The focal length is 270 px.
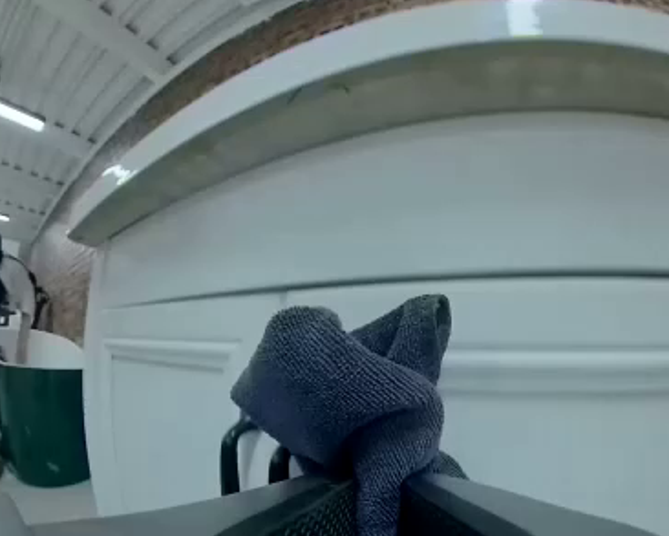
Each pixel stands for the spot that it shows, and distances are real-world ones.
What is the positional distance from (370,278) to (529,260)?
0.254ft

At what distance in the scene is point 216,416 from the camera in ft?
0.564

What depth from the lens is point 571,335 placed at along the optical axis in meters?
0.088

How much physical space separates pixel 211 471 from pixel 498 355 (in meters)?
0.209

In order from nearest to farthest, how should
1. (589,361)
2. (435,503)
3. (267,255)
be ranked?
(435,503), (589,361), (267,255)

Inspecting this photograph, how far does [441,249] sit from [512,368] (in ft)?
0.212

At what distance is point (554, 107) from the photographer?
0.118 meters

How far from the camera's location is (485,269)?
0.115 m

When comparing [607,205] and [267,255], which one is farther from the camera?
[267,255]

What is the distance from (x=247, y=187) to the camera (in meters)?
0.208

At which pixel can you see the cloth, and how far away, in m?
(357, 410), 0.077 m

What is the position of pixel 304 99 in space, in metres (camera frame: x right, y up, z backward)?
(-0.019, 0.098, -0.156)

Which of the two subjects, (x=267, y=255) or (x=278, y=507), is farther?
(x=267, y=255)

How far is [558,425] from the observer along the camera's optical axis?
0.264ft

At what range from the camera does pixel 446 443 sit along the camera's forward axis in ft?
0.331

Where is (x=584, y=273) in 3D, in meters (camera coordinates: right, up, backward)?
(0.108, 0.003, -0.093)

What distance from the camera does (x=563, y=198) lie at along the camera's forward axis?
4.15 inches
